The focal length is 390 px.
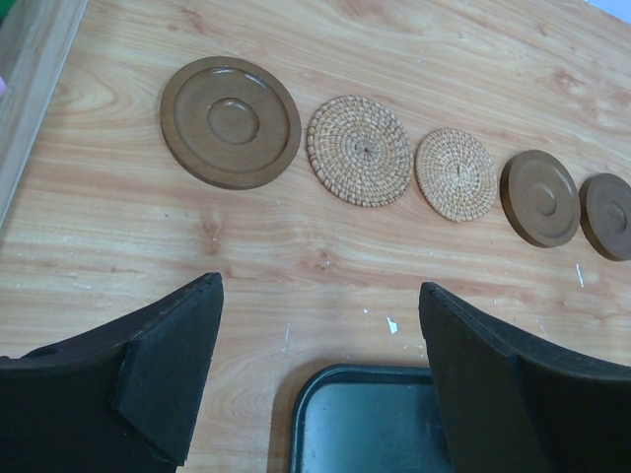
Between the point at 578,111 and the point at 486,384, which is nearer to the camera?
the point at 486,384

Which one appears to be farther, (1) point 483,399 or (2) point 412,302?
(2) point 412,302

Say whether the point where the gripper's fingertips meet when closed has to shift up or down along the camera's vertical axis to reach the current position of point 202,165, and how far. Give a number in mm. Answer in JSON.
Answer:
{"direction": "up", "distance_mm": 74}

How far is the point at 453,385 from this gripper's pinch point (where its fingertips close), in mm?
60

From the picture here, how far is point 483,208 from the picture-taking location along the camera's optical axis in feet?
1.262

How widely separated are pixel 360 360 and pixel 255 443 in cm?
9.9

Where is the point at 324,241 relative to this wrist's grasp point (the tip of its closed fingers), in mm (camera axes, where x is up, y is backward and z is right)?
(17, -170, 3)

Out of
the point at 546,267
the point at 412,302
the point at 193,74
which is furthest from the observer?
the point at 546,267

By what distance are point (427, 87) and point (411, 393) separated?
0.982 ft

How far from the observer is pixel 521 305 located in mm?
385

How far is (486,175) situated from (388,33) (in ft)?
0.581

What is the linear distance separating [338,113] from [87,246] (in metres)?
0.226

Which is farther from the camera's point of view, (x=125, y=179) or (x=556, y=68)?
(x=556, y=68)

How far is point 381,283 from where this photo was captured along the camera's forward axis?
331 mm

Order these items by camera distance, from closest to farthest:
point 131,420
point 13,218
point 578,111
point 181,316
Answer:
point 131,420
point 181,316
point 13,218
point 578,111

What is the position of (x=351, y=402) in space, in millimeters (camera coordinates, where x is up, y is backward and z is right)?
(-126, -297, 23)

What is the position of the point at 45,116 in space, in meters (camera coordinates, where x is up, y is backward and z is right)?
(0.084, -0.260, -0.188)

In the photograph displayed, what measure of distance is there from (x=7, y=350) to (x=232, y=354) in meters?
0.133

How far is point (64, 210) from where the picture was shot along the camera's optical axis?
0.253m

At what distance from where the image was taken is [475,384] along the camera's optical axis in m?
0.093

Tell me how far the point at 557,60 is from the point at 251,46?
16.03 inches

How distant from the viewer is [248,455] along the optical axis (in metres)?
0.264

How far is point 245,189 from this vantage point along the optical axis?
30.2 cm

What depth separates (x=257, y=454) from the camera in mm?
266

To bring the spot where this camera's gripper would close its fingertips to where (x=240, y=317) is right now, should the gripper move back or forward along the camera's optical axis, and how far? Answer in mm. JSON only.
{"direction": "forward", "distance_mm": 132}

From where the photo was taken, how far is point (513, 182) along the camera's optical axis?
40.3 cm

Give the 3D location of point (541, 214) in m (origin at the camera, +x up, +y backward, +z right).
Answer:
(0.028, -0.413, 0.238)
